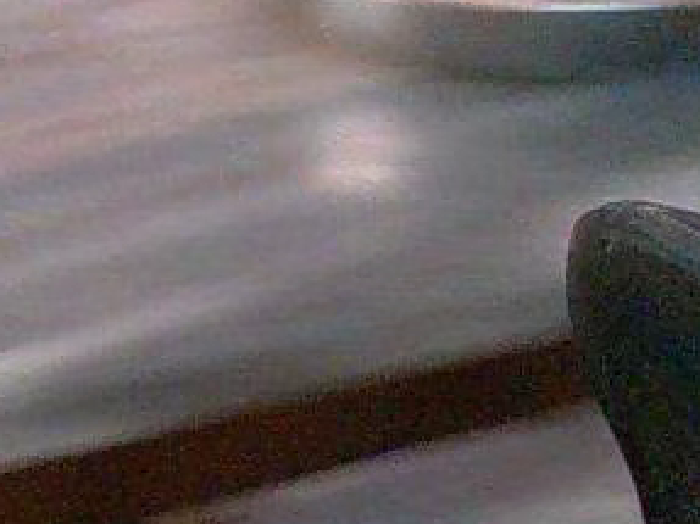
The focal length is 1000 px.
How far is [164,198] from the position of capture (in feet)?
0.57

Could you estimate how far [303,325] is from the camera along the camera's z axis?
0.519 ft

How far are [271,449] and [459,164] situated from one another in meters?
0.06

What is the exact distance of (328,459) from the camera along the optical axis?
0.17 metres

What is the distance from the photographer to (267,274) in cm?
16.2

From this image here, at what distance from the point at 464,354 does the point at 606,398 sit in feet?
0.21

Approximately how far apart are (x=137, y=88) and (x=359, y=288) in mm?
75

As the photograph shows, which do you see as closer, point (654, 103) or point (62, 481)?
point (62, 481)

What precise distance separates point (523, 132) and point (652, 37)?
41 mm

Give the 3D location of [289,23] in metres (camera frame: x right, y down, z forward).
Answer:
(-0.014, -0.056, 0.231)

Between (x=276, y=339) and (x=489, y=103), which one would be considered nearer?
(x=276, y=339)

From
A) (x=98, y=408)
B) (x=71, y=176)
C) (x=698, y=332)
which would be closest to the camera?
(x=698, y=332)

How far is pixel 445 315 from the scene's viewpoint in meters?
0.16

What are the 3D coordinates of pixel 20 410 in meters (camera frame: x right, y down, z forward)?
(-0.048, 0.022, 0.143)

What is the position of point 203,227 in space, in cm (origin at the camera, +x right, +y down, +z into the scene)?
(-2.5, -0.6, 16.9)

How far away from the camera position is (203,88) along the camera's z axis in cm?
20.7

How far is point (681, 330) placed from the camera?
88 millimetres

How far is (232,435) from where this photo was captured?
156 mm

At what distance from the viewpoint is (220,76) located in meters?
0.21

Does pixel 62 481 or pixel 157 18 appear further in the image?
pixel 157 18

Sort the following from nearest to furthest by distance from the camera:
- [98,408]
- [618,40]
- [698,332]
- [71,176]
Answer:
[698,332], [98,408], [71,176], [618,40]

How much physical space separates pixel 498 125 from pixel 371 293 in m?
0.06

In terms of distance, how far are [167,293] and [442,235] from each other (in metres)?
0.05
